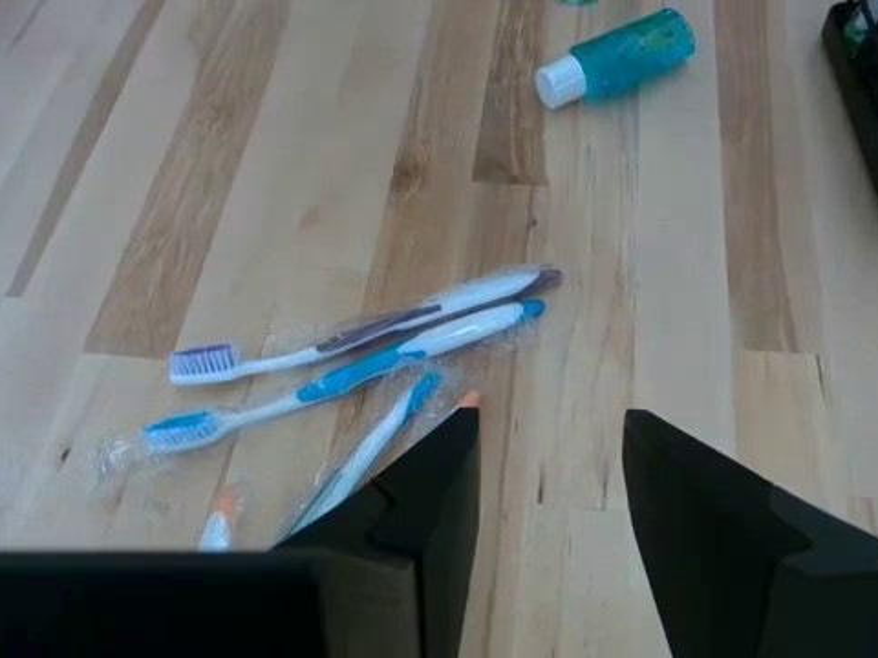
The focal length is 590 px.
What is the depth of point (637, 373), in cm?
27.0
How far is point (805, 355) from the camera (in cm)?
27.0
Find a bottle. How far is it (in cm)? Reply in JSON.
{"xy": [639, 52], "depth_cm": 32.6}
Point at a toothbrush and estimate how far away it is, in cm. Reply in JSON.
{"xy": [185, 432], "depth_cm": 25.3}
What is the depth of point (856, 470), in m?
0.248
